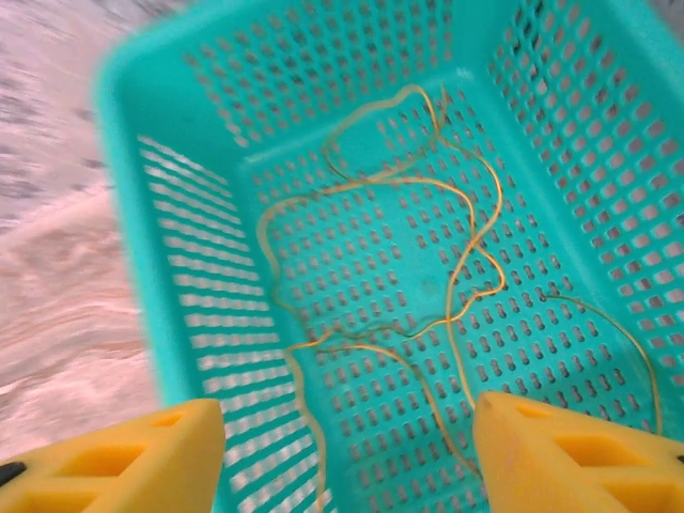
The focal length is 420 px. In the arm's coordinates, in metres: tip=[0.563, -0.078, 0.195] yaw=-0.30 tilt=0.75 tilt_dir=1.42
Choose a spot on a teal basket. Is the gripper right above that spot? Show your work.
Teal basket: pixel (221, 102)
Where the gripper would land: (385, 395)
Error right in the picture ≈ -0.092 m
Error up in the picture ≈ 0.179 m
Picture right, in the arm's axes = (cos(yaw), sin(yaw)) = (cos(-0.30), sin(-0.30)) = (0.955, -0.296)
Picture up, in the arm's axes = (-sin(yaw), cos(yaw)) = (0.296, 0.955)
Move = error right × picture right + error up × picture up = -0.092 × (0.955, -0.296) + 0.179 × (0.296, 0.955) = (-0.035, 0.198) m
Target = tip + move = (0.563, -0.078) + (-0.035, 0.198) = (0.528, 0.120) m
Distance to move = √((-0.035)² + 0.198²) = 0.201 m
Lined up (within 0.02 m)? 0.201 ≥ 0.02, so no
